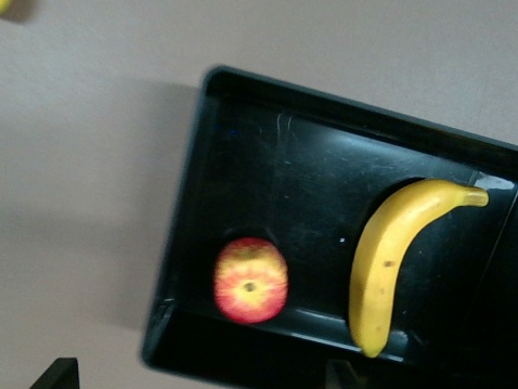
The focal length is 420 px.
If a hand at the photo's centre retreats from the banana, does it go right or left? Answer in JSON. Answer: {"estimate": "left"}
If this photo were mirrored left to right, would the banana end up on the left half? Answer in JSON. Answer: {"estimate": "yes"}
